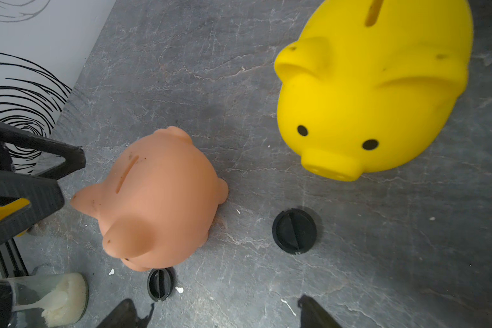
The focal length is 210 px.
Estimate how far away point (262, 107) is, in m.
0.241
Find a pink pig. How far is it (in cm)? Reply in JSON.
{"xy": [160, 194], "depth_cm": 16.0}
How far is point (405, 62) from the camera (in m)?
0.090
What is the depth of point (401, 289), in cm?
15.2
